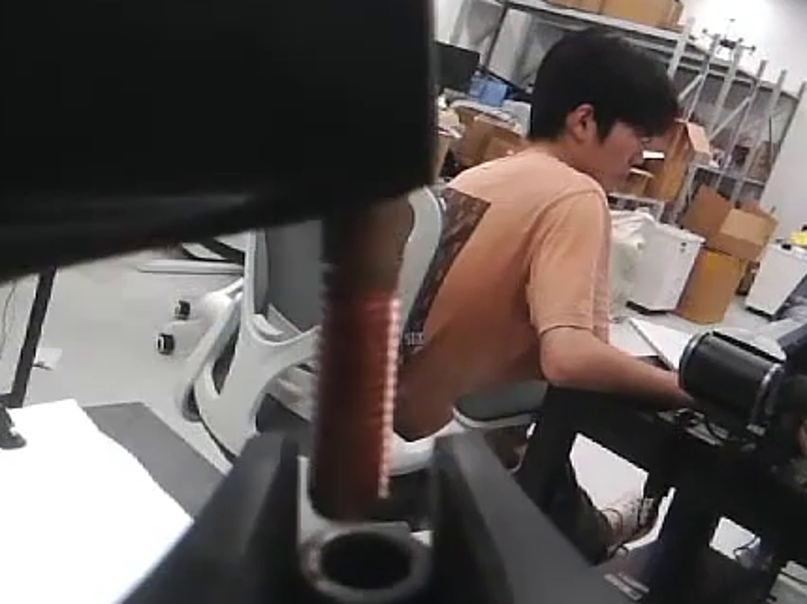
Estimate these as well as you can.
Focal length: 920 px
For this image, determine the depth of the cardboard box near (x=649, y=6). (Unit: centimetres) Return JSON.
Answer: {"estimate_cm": 637.1}
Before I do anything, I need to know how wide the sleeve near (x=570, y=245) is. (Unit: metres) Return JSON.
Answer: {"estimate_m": 0.116}
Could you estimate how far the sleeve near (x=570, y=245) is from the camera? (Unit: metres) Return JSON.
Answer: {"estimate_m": 1.406}
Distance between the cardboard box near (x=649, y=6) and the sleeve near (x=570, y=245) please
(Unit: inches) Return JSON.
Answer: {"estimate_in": 215.8}
